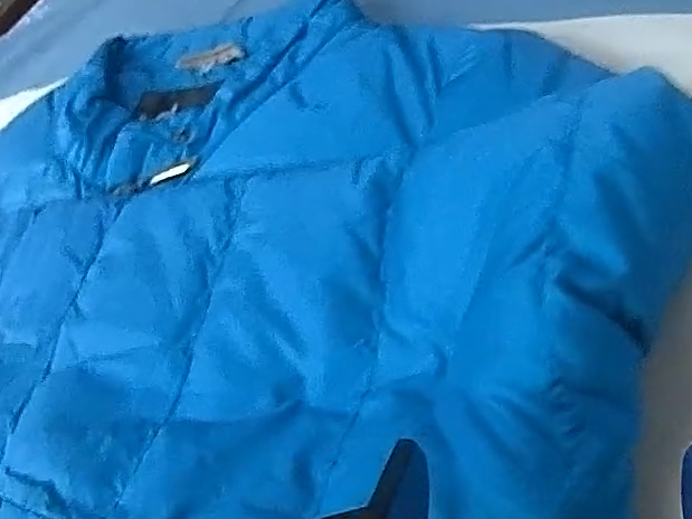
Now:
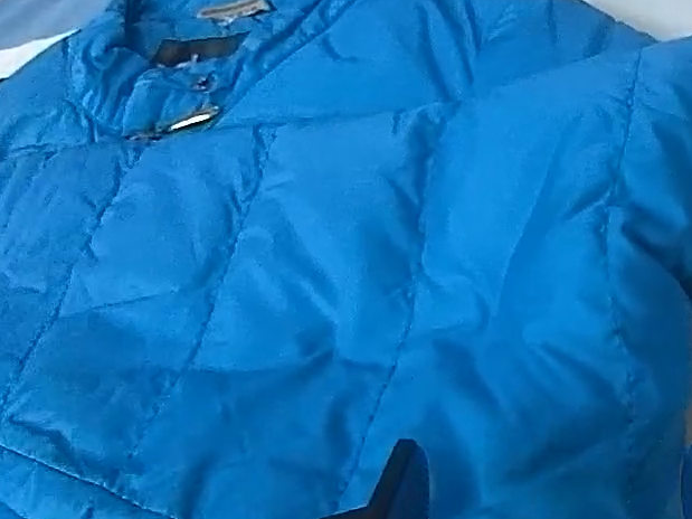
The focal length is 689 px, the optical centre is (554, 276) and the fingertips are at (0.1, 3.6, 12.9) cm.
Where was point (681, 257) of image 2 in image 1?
[620, 303]
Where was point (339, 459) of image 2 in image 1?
[304, 503]
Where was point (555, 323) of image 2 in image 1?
[503, 373]
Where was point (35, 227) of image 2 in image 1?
[26, 283]
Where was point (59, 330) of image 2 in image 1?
[51, 384]
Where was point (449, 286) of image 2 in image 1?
[409, 335]
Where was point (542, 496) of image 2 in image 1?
out of view
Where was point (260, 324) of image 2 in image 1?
[235, 375]
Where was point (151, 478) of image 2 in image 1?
out of view
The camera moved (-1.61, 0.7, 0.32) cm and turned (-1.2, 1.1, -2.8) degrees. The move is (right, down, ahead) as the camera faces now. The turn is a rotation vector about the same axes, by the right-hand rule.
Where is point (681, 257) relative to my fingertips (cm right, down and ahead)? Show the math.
Match in image 1: (620, 303)
Lens distortion: small
Corrected for the turn = (620, 303) rotated by (1.2, -1.1, 2.8) degrees = (606, 291)
Shift in x = 606 - 681 = -75 px
Pixels from centre = 606 - 554 = 52 px
Depth = (focal length × move right - pixels from centre × move ahead) / shift = (689 × (-1.61) - 52 × 0.32) / (-75) = (-1109.29 - 16.64) / (-75) = -1125.93 / (-75) = 15.0 cm
Right of the camera = (x - centre x) × depth / focal length = (681 - 554) × 15.0 / 689 = 2.8 cm
Down from the camera = (y - centre y) × depth / focal length = (257 - 276) × 15.0 / 689 = -0.4 cm
From the fingertips = (right, down, depth) - fingertips = (2.8, -0.4, 15.0) - (0.1, 3.6, 12.9) = (2.7, -4.0, 2.1) cm
Between the fingers? no
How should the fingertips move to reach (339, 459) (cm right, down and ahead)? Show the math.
Match in image 1: (304, 503)
Lens distortion: too large to triangulate
Depth ≈ 15.4 cm
Right of the camera ≈ -5.1 cm
Down from the camera ≈ 4.3 cm
From the fingertips = (right, down, depth) - fingertips = (-5.1, 4.3, 15.4) - (0.1, 3.6, 12.9) = (-5.2, 0.7, 2.5) cm
Between the fingers? no
